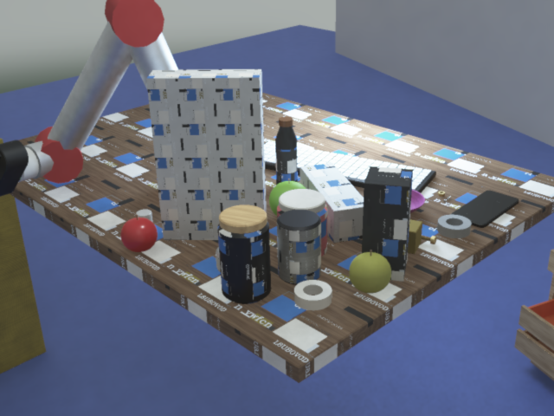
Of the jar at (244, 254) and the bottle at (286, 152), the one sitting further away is the bottle.
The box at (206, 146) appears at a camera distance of 1.26 meters.
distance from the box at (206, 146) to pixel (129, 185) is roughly 0.38 meters
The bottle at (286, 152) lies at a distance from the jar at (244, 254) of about 0.46 meters.
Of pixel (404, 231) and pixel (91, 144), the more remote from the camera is pixel (91, 144).
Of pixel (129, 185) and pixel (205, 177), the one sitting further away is pixel (129, 185).
